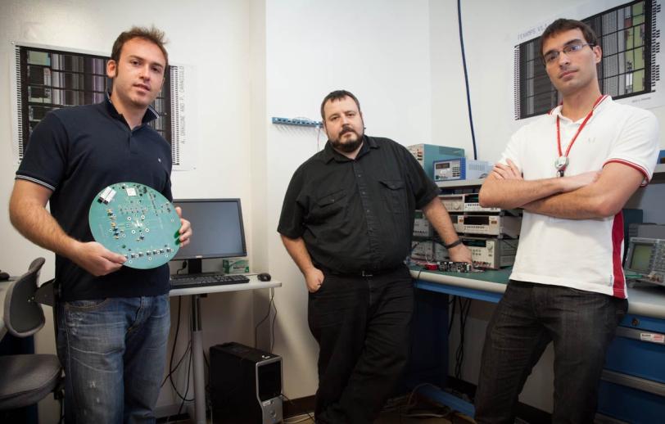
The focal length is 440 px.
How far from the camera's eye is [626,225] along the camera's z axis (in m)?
1.85

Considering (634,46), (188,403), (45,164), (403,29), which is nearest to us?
(45,164)

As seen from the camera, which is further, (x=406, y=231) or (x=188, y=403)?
(x=188, y=403)

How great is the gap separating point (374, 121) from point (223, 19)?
3.76ft

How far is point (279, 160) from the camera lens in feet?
8.57

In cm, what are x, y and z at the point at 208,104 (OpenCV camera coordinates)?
(-76, -66, 270)

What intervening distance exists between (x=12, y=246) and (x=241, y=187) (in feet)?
4.03

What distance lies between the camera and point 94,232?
1.24m

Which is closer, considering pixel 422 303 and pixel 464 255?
pixel 464 255

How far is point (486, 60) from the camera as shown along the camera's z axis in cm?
279

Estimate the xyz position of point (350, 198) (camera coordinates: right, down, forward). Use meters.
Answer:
(0.09, -0.06, 2.05)

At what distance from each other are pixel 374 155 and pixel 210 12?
143 centimetres

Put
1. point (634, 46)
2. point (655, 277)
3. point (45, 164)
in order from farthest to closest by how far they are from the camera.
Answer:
1. point (634, 46)
2. point (655, 277)
3. point (45, 164)

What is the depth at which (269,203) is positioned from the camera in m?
2.58

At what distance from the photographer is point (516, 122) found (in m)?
2.59

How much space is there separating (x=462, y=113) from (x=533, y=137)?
142 centimetres

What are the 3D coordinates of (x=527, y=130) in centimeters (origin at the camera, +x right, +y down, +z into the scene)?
(72, -30, 163)

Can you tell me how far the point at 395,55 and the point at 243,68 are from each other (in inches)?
41.2

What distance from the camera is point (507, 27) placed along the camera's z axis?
8.73 ft

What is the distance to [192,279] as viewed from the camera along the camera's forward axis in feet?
7.29

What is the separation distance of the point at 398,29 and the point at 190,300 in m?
2.25

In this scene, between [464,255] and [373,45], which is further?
[373,45]

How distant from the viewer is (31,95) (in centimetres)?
229
